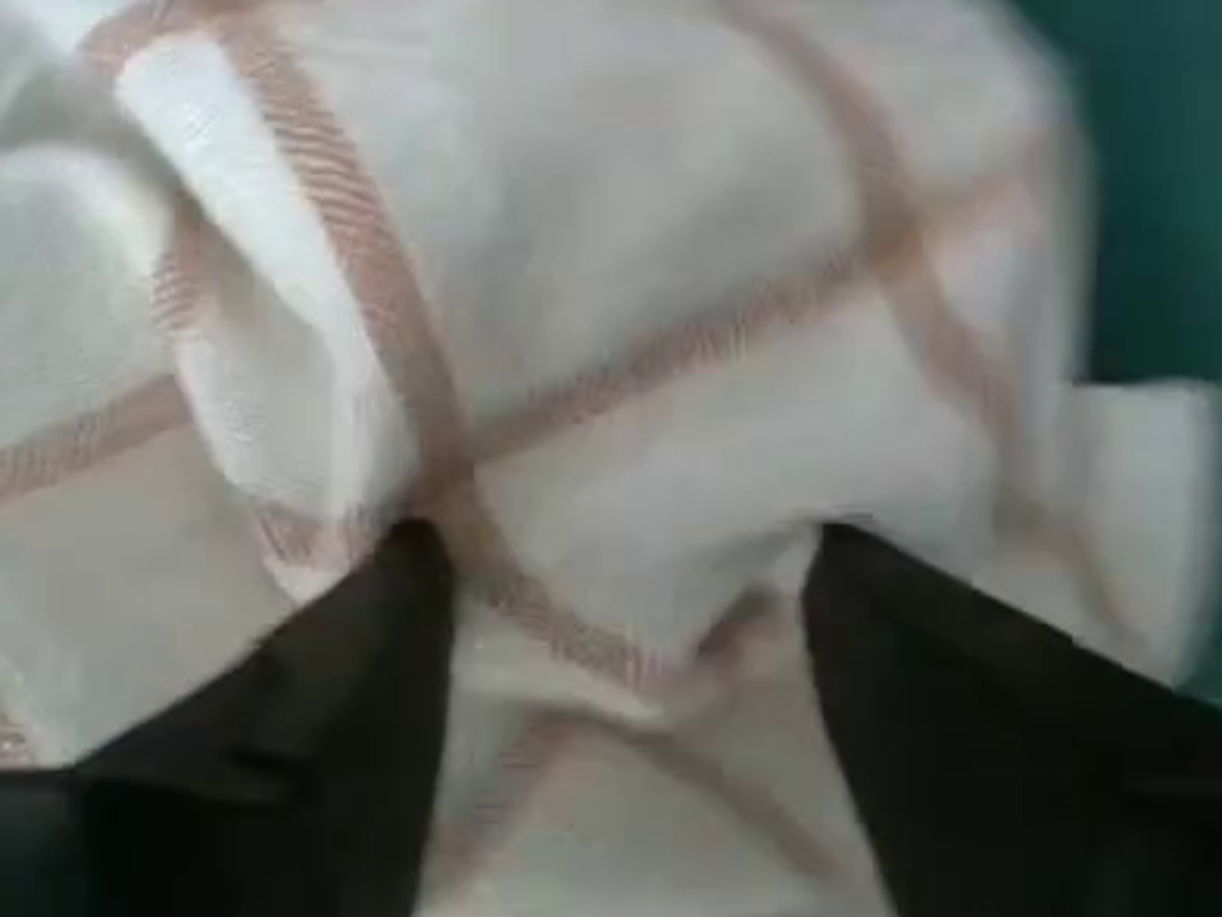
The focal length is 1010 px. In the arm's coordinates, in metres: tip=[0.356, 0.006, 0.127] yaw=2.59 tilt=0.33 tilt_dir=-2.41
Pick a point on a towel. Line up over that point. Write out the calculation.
Towel: pixel (331, 226)
Going straight down, the gripper lands at: (626, 573)
Offset right in the image ≈ -0.031 m
Offset up in the image ≈ 0.036 m
Image right, in the arm's axes = (cos(yaw), sin(yaw)) = (cos(2.59), sin(2.59)) = (-0.852, 0.524)
Image up, in the arm's axes = (-sin(yaw), cos(yaw)) = (-0.524, -0.852)
Move = offset right × image right + offset up × image up = -0.031 × (-0.852, 0.524) + 0.036 × (-0.524, -0.852) = (0.008, -0.047) m
Target = tip + move = (0.356, 0.006) + (0.008, -0.047) = (0.364, -0.041) m
Distance to move = √(0.008² + (-0.047)²) = 0.048 m
Lined up before moving (within 0.02 m)? 0.048 ≥ 0.02, so no
